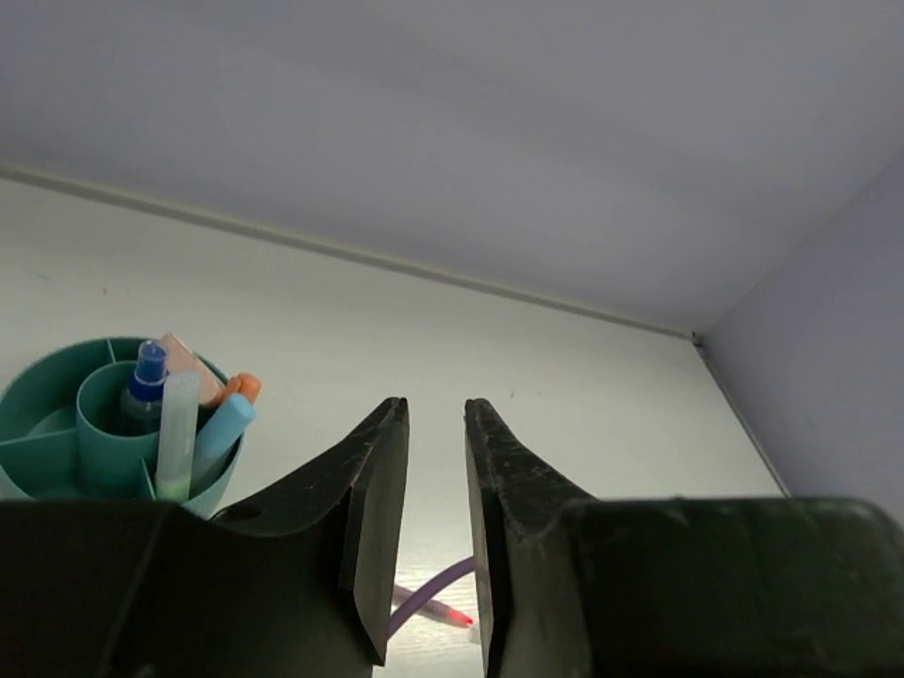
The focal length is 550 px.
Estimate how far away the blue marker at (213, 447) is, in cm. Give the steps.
True size ≈ 7.3 cm
Opposite edges: (192, 485), (243, 395)
Apparent size = √((243 − 192)² + (485 − 395)²) = 103 px
Distance = focal length × true size ÷ apparent size = 550 × 7.3 ÷ 103 = 39.0 cm
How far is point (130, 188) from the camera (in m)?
0.651
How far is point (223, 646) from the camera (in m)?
0.046
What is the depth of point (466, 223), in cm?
78.1
